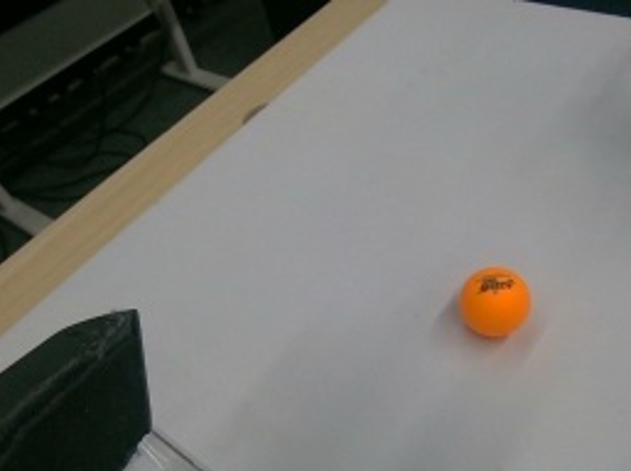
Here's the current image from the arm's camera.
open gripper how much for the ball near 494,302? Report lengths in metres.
Approx. 0.041 m.
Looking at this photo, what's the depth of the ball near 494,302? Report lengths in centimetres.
Approx. 29.3 cm.
